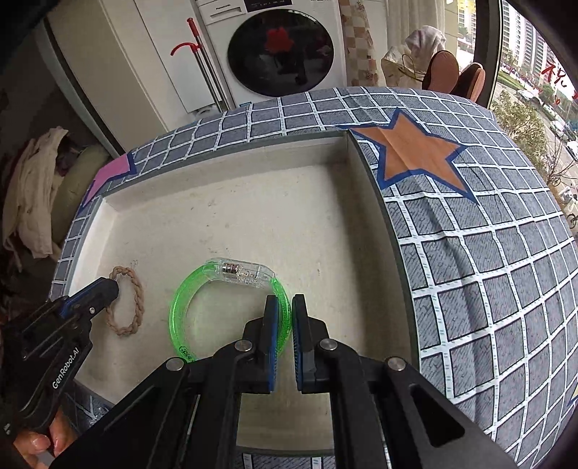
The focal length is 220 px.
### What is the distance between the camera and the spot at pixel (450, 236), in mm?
It's roughly 134 millimeters from the lens.

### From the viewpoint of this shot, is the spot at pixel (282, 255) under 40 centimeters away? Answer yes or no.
yes

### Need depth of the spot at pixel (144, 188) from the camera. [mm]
The spot at pixel (144, 188) sits about 205 millimeters away.

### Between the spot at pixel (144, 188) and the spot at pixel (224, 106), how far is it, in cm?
~101.8 centimeters

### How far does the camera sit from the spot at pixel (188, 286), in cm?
Its depth is about 14.0 centimeters.

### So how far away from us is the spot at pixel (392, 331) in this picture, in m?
Approximately 0.104 meters.

